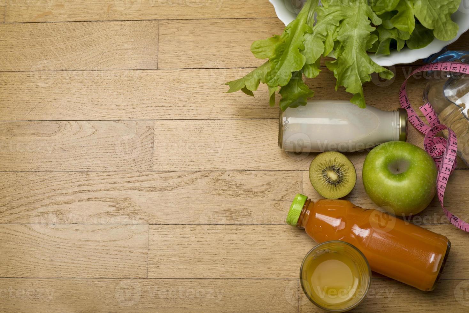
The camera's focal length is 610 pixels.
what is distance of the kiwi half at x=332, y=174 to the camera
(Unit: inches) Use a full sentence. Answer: The camera sees the kiwi half at x=332, y=174 at a depth of 26.6 in.
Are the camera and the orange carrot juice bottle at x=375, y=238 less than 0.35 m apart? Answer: No.
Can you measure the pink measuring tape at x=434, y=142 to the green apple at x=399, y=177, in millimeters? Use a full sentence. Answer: The distance of the pink measuring tape at x=434, y=142 from the green apple at x=399, y=177 is about 76 mm.
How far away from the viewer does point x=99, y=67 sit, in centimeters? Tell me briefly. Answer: Along the camera's viewing axis, point x=99, y=67 is 73.7 cm out.
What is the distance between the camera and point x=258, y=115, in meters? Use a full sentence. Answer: Relative to the camera, point x=258, y=115 sits at a depth of 0.715 m.
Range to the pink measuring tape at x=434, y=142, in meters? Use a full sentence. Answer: The pink measuring tape at x=434, y=142 sits 0.688 m from the camera.
